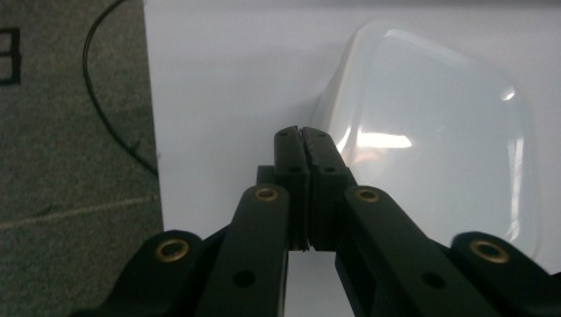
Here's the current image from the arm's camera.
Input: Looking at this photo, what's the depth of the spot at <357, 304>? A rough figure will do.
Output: 7 centimeters
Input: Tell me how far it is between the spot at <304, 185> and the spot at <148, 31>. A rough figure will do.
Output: 18 centimeters
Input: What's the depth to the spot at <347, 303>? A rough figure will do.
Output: 16 centimeters
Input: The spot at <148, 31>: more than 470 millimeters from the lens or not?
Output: No
